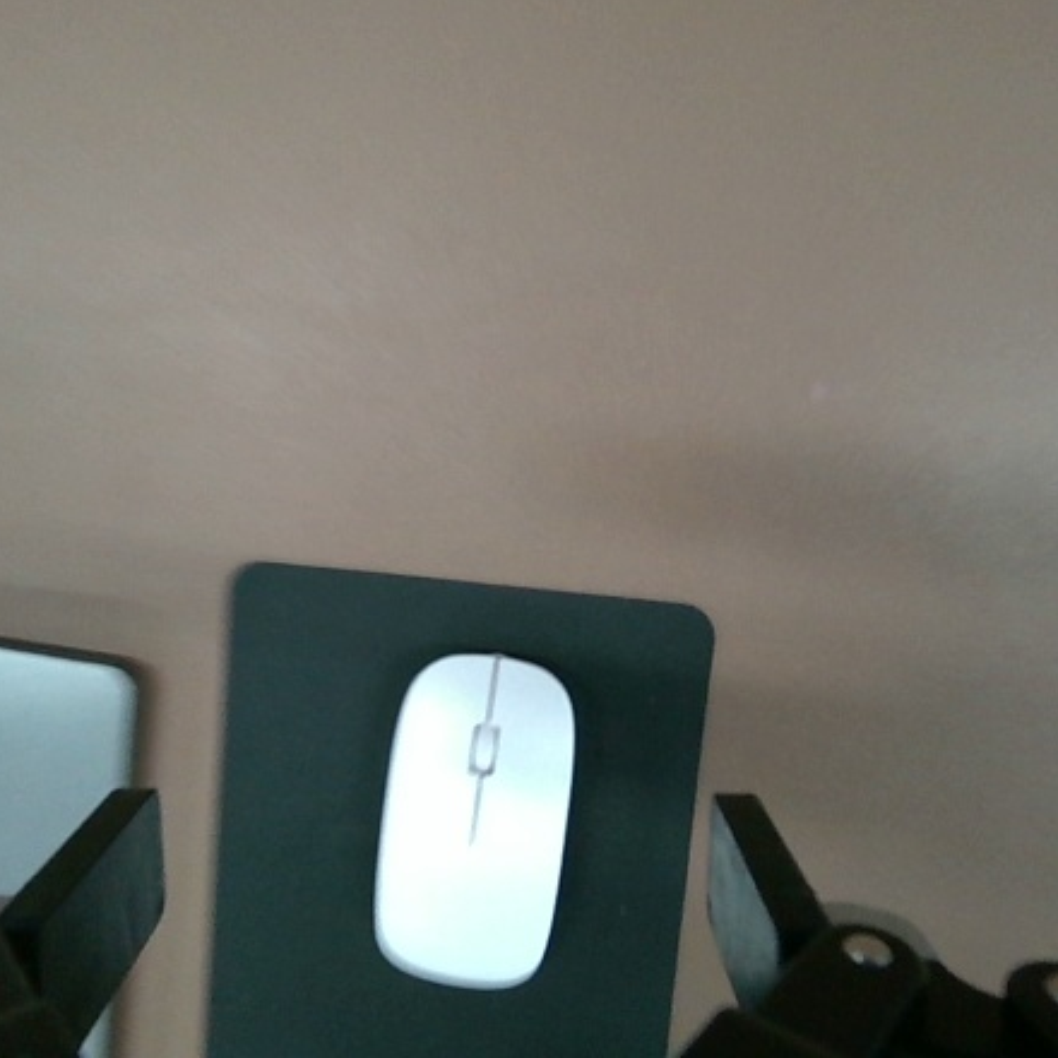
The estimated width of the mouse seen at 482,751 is 5.9 centimetres.
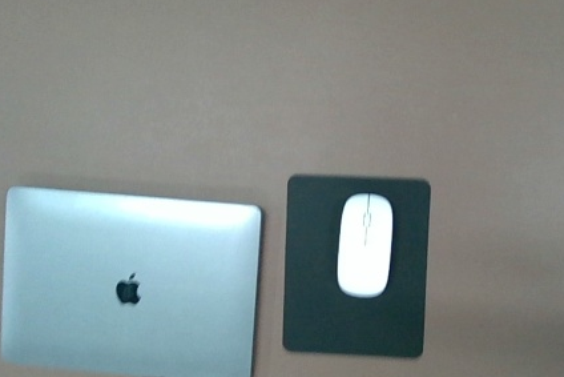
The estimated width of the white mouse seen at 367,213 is 5.7 centimetres.
